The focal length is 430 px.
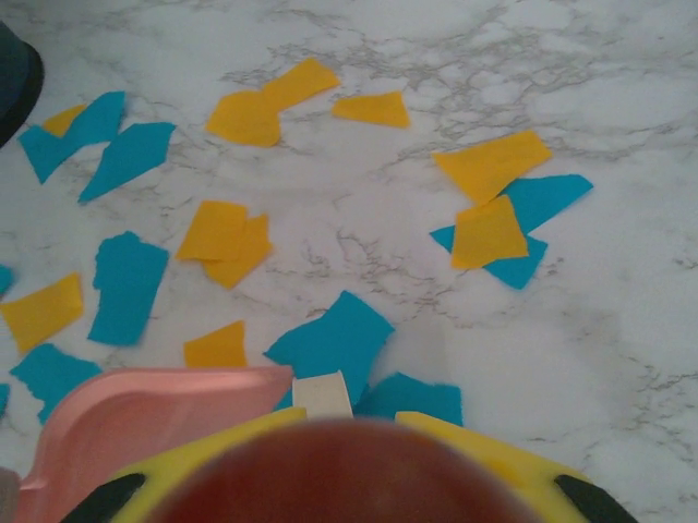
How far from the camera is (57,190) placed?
0.374m

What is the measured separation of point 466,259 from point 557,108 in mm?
147

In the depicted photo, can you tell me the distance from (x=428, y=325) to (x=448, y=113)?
0.175m

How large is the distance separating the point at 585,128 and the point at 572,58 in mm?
74

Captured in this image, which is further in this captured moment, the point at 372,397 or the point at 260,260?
the point at 260,260

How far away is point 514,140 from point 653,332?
0.159 metres

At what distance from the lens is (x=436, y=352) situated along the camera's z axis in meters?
0.256

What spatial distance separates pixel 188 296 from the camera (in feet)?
0.991

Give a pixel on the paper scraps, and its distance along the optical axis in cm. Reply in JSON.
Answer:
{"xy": [333, 340], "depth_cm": 26.9}

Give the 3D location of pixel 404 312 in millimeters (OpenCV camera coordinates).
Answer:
(35, 30, 271)

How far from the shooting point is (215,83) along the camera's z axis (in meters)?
0.402

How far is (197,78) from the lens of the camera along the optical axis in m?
0.410

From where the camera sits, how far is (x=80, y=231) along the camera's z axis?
347 millimetres

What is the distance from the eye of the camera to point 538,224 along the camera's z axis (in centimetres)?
28.1

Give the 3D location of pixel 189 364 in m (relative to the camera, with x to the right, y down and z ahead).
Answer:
(-0.104, 0.065, 0.279)

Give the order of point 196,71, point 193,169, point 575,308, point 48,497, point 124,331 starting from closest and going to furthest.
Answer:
point 48,497 < point 575,308 < point 124,331 < point 193,169 < point 196,71

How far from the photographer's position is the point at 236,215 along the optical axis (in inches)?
12.83

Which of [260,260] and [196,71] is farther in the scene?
[196,71]
